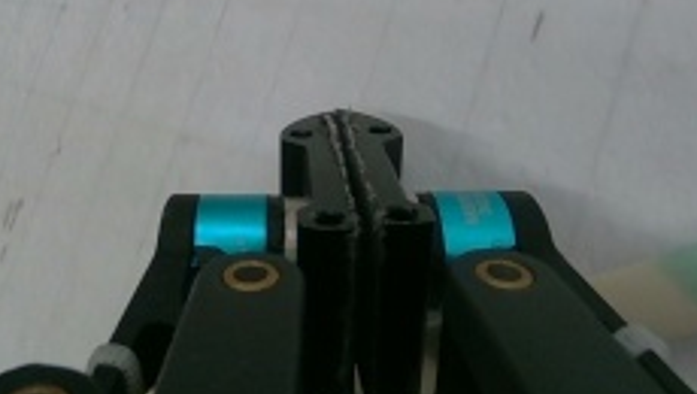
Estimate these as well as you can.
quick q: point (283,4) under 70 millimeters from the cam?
no

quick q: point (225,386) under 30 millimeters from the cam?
no

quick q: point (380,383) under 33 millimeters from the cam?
no

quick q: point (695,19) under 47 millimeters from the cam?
no

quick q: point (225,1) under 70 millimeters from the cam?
no

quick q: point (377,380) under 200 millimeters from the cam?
yes

